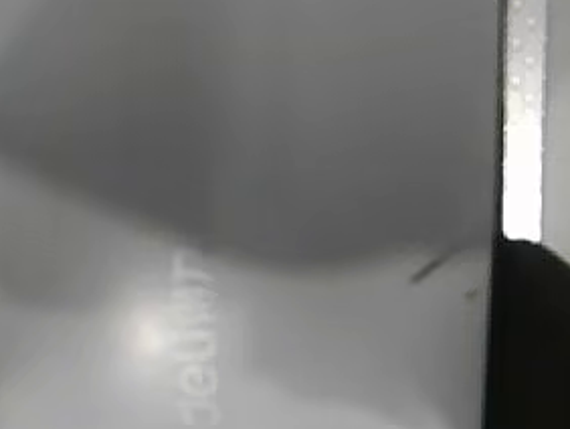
In camera coordinates, the spot at <205, 249> has a depth of 10 cm.
The distance between the lens and the flat white rounded plastic eraser at <172, 53> is 9 cm.
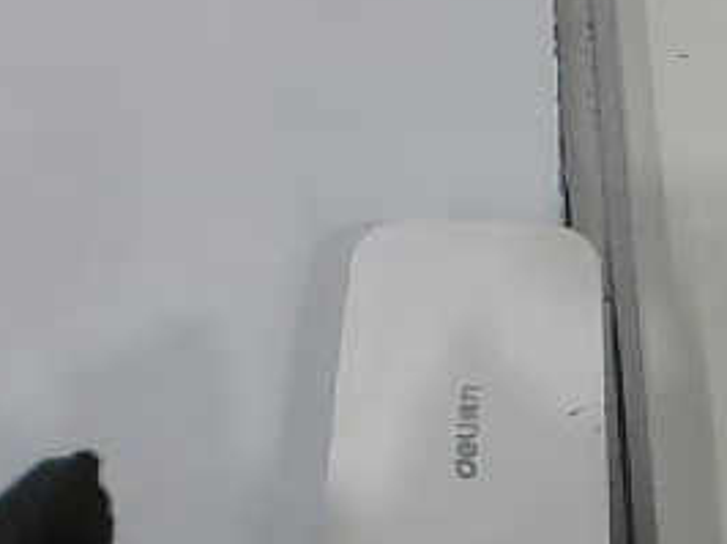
In camera coordinates, the eraser at <463, 498> has a depth of 28 cm.
The distance between the lens and the spot at <580, 386> is 29 cm.
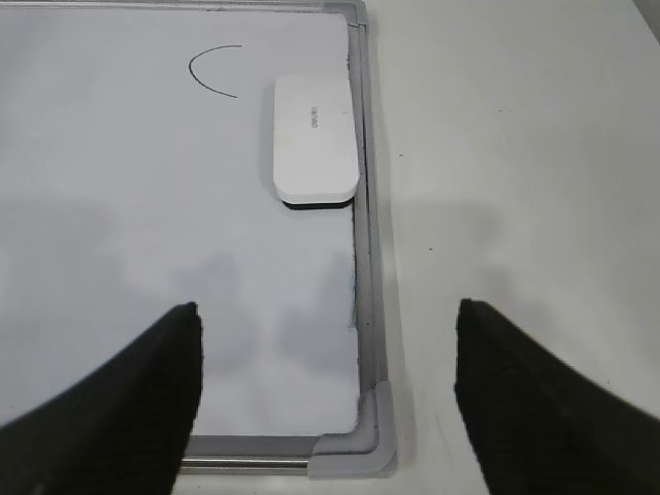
In camera coordinates, the spot at <438, 475> has a depth of 28 cm.
The distance between the lens and the spot at <314, 394> is 29 cm.
